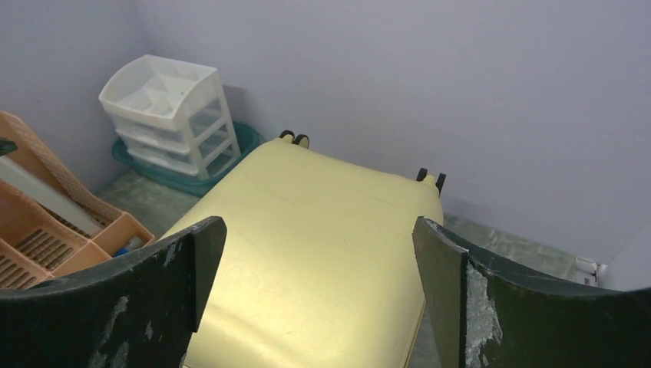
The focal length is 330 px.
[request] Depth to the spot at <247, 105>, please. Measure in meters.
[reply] Looks like 0.877 meters.
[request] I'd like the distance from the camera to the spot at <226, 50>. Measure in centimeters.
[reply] Maybe 79.4 centimeters.
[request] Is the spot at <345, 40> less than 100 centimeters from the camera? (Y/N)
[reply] Y
